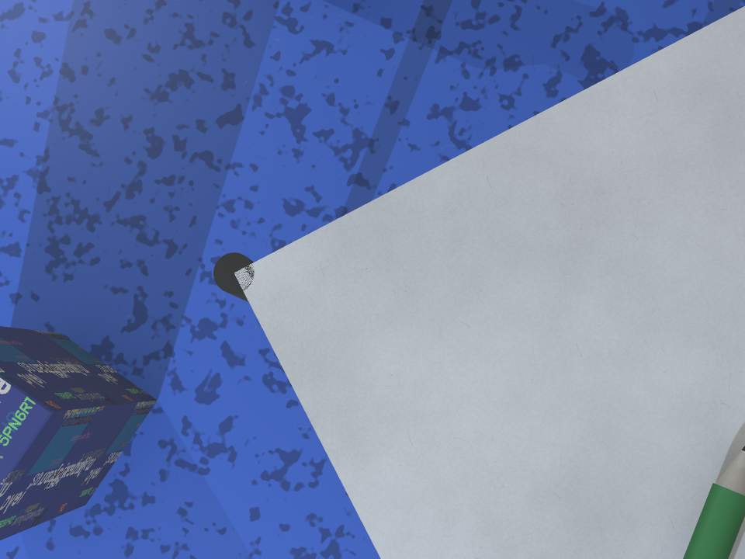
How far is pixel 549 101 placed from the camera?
0.69 metres

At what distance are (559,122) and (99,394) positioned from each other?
306 millimetres

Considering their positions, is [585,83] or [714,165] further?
[585,83]

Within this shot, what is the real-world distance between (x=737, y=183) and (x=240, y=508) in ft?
1.30

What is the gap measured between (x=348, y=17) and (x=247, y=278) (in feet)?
1.20

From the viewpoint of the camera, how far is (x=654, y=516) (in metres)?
0.35

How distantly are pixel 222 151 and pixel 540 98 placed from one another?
188 mm

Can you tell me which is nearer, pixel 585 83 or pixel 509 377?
pixel 509 377

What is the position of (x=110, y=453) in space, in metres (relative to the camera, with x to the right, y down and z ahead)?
(-0.144, 0.096, 0.647)

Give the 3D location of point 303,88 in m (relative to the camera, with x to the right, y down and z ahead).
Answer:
(-0.041, -0.112, 0.691)

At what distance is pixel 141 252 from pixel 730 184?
0.41 metres

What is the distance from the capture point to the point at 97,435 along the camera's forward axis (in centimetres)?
58.3

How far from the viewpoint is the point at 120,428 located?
0.63 m

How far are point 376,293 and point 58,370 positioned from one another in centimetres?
25.9

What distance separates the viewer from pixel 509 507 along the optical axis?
35.6cm

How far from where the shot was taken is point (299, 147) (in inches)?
27.08

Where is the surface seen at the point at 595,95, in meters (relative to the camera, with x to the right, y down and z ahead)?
(0.069, -0.057, 0.365)

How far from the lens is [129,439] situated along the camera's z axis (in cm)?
67.5

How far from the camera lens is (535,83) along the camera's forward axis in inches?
27.06

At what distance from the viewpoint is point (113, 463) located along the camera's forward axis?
2.208ft
